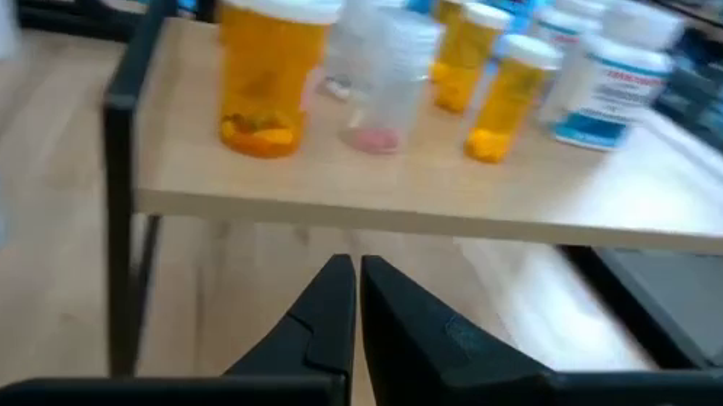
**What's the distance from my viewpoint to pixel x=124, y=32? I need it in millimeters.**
596 millimeters

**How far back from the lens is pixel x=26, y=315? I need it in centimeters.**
26.2 centimeters

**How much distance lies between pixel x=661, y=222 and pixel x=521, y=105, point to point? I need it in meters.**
0.094 meters

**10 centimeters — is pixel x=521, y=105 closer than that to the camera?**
Nope

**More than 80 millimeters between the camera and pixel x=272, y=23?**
Yep

